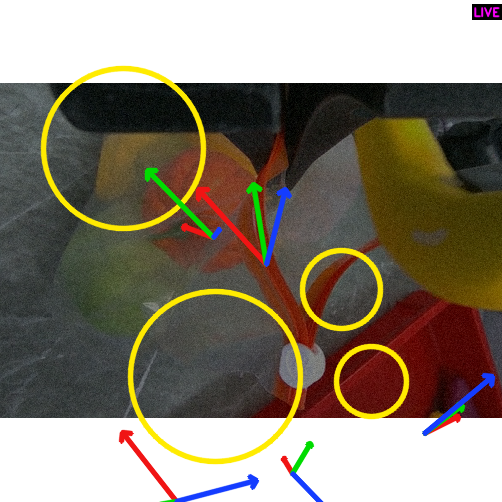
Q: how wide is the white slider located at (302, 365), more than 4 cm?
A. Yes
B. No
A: B
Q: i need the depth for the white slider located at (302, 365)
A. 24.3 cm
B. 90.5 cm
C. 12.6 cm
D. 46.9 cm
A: C
